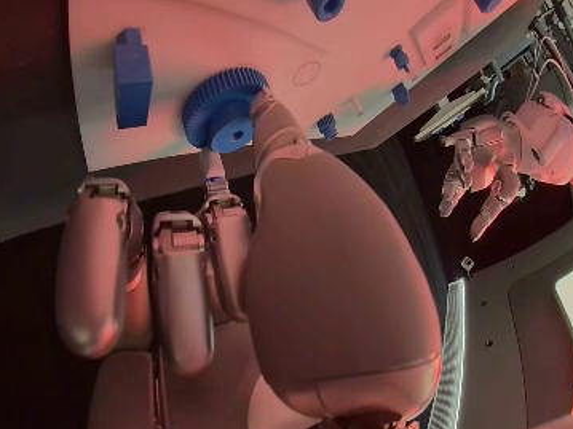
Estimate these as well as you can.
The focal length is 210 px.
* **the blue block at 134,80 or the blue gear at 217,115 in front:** blue block
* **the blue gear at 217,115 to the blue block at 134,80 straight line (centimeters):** 6.2
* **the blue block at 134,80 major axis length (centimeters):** 3.0
